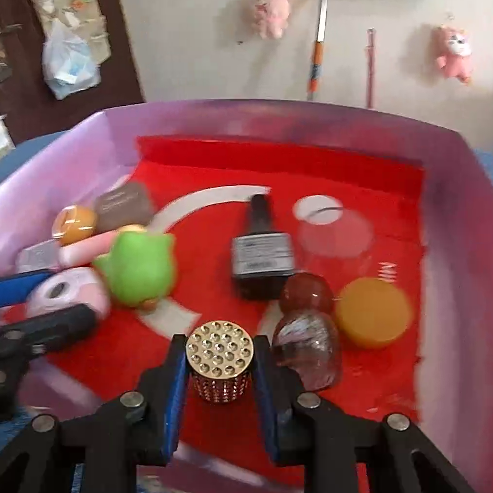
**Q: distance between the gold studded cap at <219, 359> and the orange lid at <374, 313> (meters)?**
Roughly 0.074 m.

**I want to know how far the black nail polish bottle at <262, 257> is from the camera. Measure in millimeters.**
I'd estimate 157 mm.

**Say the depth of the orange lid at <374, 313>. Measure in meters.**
I'd estimate 0.123 m.

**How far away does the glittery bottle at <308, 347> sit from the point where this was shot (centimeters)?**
Looks like 11.4 cm.

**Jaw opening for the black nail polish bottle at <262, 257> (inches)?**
My estimate is 1.3 in.

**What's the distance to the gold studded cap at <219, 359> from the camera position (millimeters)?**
Somewhere near 108 mm.

